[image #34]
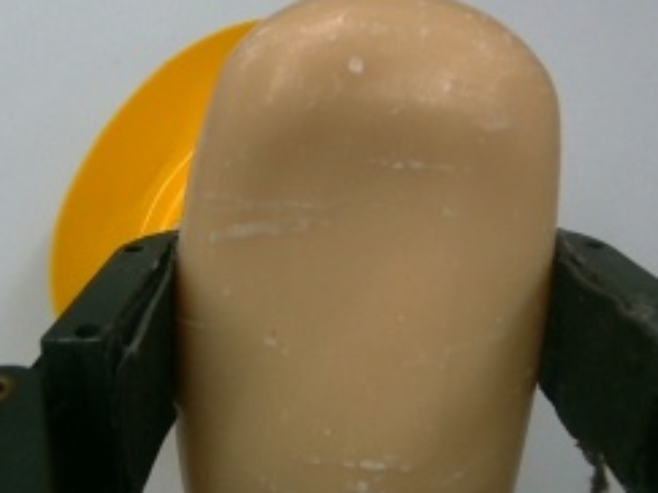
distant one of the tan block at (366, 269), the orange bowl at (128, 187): the orange bowl
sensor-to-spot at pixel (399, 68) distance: 7.0 cm
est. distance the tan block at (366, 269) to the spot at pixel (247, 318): 1.7 cm
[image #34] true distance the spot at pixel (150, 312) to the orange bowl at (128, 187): 12.3 cm
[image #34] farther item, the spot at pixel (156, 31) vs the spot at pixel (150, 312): the spot at pixel (156, 31)
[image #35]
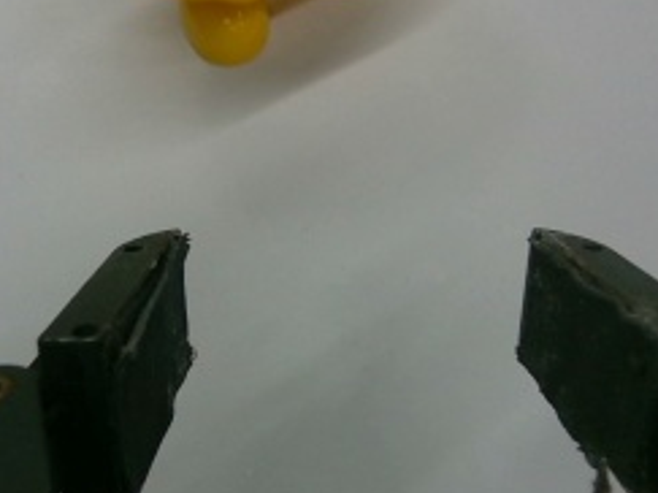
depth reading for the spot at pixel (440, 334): 16.5 cm
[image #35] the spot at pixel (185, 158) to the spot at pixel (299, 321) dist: 7.2 cm
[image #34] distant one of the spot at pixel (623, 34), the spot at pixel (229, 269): the spot at pixel (623, 34)
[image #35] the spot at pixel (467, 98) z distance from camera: 20.8 cm
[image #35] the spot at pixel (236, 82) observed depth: 21.6 cm
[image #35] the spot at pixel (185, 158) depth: 19.9 cm
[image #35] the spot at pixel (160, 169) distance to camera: 19.7 cm
